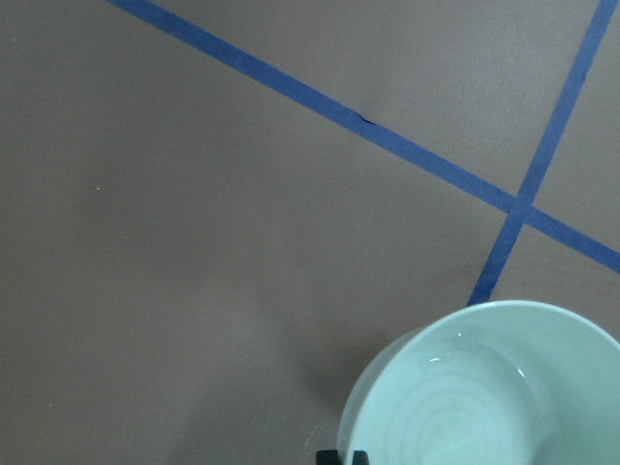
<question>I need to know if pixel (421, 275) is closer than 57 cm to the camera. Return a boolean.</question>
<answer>true</answer>
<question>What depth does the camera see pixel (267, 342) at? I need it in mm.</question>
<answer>223 mm</answer>
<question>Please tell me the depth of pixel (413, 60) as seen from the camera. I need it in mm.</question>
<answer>233 mm</answer>
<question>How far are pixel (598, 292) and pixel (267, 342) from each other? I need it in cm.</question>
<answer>18.0 cm</answer>
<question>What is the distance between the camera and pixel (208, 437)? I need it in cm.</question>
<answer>21.9 cm</answer>
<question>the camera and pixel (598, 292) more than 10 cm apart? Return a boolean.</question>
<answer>true</answer>
